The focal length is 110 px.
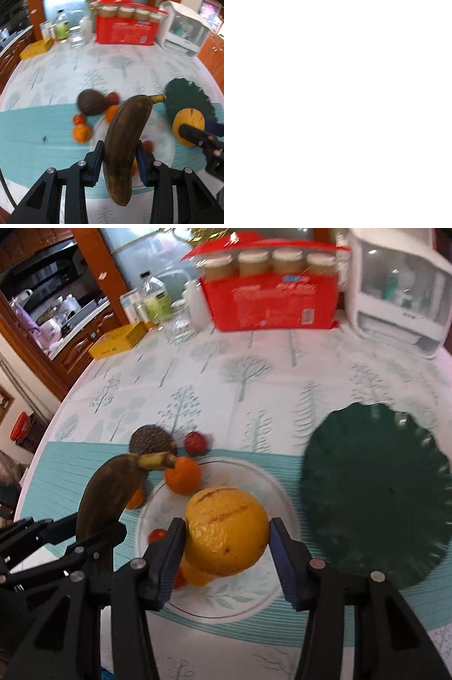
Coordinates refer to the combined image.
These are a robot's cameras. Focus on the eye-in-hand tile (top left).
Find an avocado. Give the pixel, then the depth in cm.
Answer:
(91,104), 21.0 cm

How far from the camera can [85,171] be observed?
0.233ft

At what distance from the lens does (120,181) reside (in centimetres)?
8.8

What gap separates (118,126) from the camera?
0.102 meters

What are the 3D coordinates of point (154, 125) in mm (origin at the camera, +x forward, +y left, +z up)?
(249, -105, -34)

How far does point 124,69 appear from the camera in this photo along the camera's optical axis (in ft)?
1.100

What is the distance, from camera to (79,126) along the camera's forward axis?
0.673 feet

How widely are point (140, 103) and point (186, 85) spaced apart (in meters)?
0.319

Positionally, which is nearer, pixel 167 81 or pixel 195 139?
pixel 195 139

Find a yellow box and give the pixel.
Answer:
[36,48]

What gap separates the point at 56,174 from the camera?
63 millimetres

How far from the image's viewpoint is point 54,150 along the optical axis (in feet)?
0.682

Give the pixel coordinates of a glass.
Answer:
(77, 39)

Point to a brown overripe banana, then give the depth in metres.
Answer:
(127, 134), 0.097 metres

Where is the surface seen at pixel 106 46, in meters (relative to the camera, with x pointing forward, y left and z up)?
(0.406, 0.029, 0.289)

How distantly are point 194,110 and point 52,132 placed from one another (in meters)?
0.286

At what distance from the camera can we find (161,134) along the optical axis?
0.783ft

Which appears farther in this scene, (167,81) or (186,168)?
(167,81)

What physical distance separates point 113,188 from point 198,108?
36.0 centimetres

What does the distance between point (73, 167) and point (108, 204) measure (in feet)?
0.587
